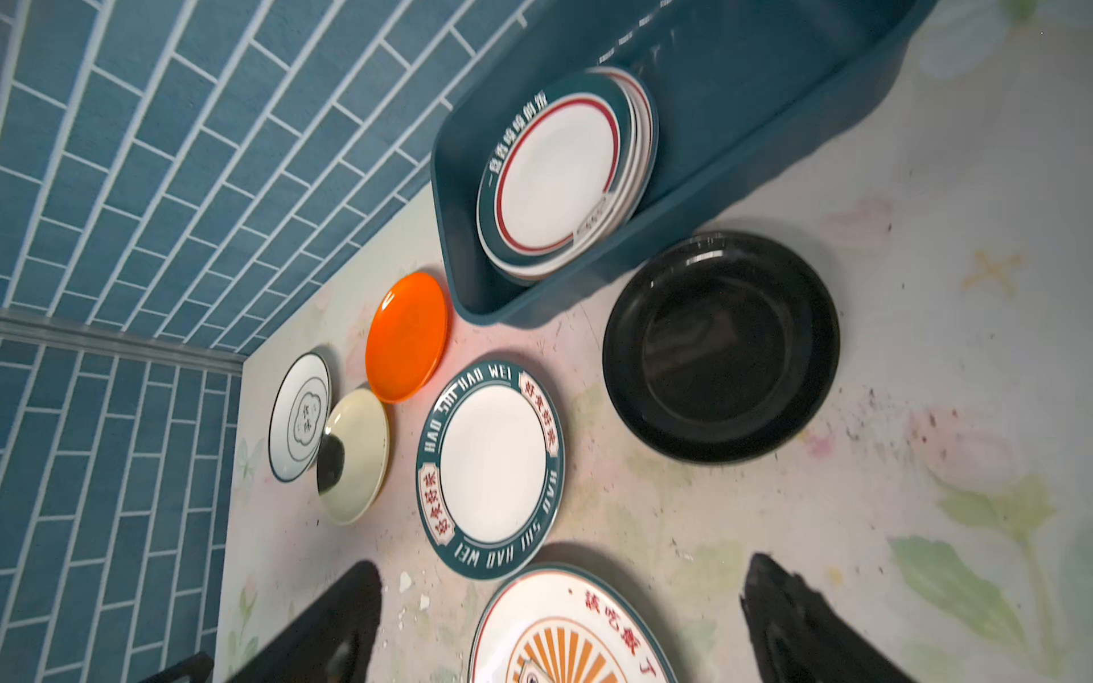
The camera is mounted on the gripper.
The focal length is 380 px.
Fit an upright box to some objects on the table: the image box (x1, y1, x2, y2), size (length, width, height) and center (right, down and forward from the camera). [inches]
1. black plate: [603, 232, 840, 463], [5.7, 5.6, 0.8], [4.5, 0.2, 10.5] in

